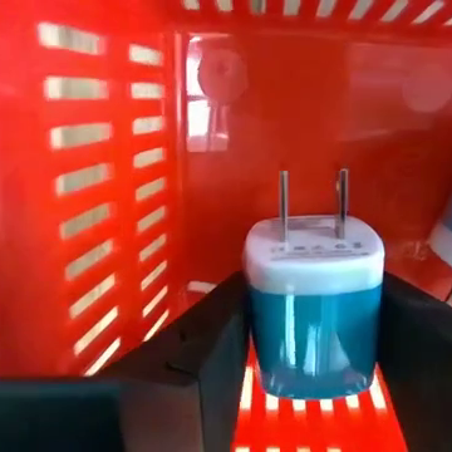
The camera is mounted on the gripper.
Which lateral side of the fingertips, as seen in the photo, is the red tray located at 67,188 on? left
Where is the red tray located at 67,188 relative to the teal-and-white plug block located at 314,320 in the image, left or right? left
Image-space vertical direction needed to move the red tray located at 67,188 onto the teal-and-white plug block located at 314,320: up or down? down
